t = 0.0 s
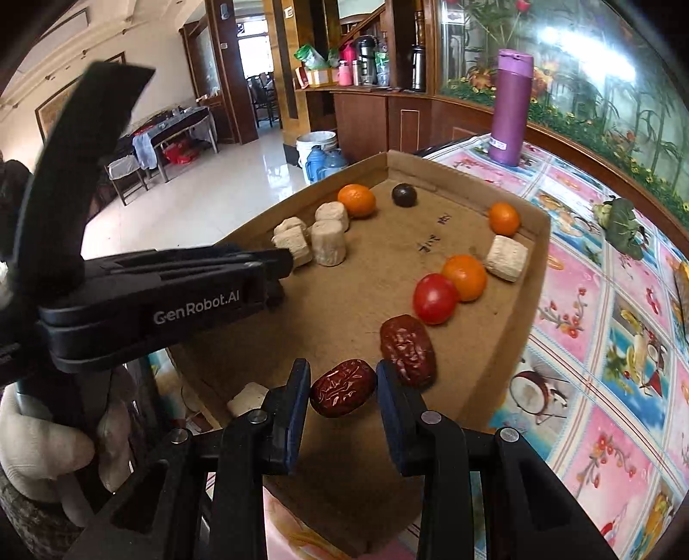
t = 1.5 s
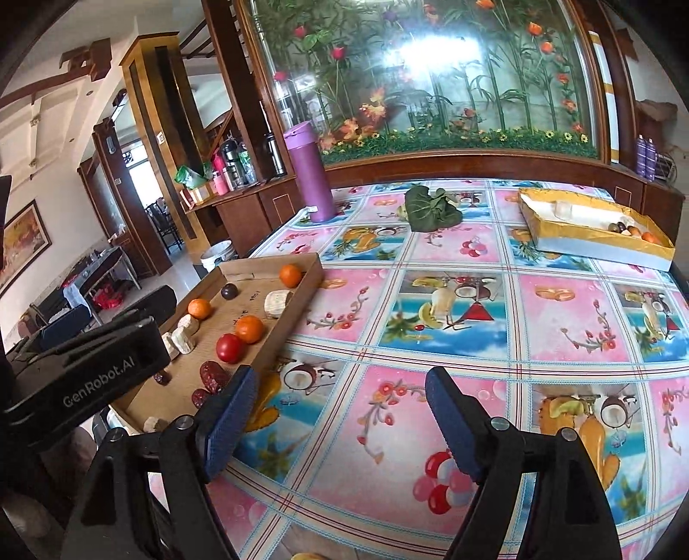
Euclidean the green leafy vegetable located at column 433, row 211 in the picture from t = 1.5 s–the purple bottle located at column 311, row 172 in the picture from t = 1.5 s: 259 millimetres
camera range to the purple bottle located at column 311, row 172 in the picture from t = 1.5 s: 499 millimetres
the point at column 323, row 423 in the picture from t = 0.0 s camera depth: 133 millimetres
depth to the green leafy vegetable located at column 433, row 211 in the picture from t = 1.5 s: 405 millimetres
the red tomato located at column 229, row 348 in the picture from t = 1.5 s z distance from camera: 257 millimetres
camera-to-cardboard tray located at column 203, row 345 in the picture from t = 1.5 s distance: 307 millimetres
